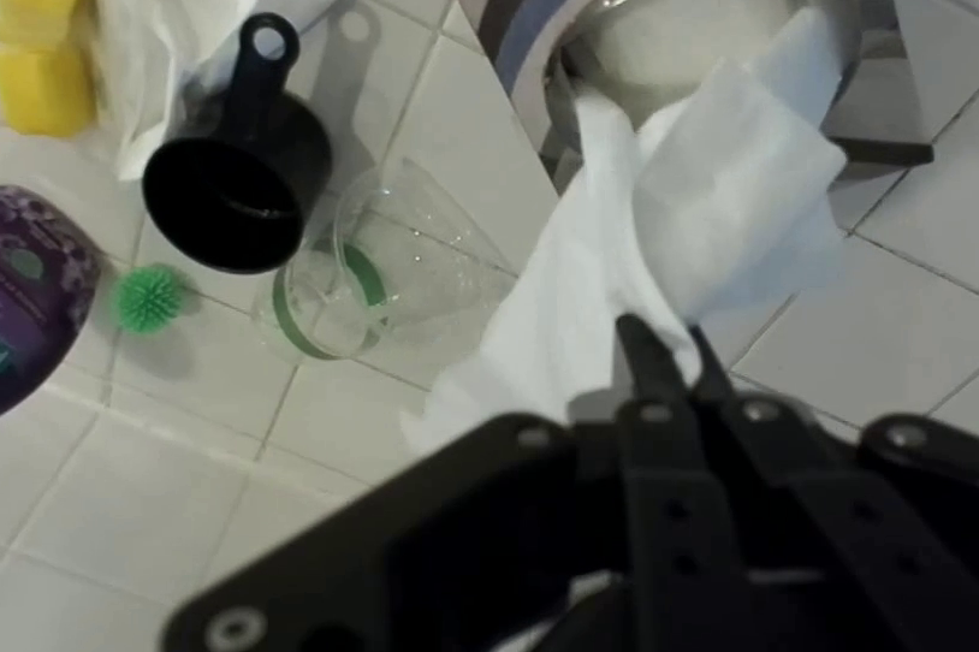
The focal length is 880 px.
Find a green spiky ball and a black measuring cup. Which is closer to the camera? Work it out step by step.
Green spiky ball: at (148, 292), depth ≈ 50.5 cm
Black measuring cup: at (244, 236), depth ≈ 45.3 cm
Depths: 45.3 < 50.5
Closer to the camera: black measuring cup
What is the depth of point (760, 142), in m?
0.165
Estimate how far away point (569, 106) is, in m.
0.270
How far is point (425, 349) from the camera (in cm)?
53.3
